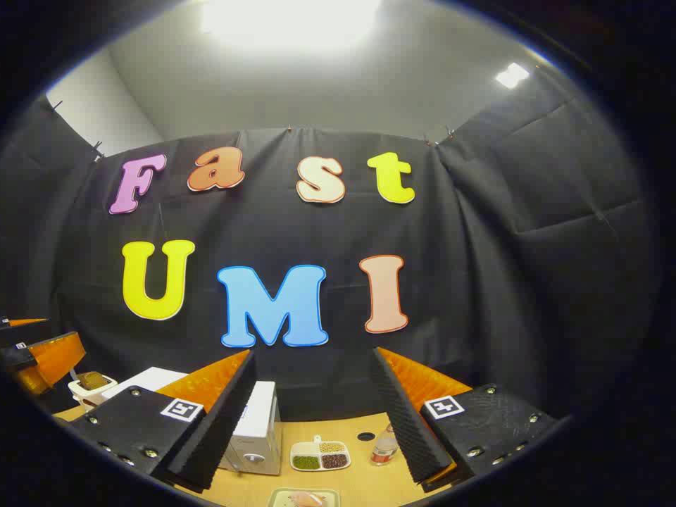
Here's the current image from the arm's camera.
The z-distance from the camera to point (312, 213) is seven hundred fifty-six millimetres.
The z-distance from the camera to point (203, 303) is six hundred four millimetres.
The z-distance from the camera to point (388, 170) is eight hundred sixty millimetres.
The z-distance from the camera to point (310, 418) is five hundred sixty-five millimetres.
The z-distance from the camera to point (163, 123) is one thousand two hundred eighty-nine millimetres.
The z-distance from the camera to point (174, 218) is six hundred twenty-six millimetres.
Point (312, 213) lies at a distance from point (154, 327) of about seven hundred twenty-two millimetres.
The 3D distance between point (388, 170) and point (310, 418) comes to one thousand one hundred five millimetres.
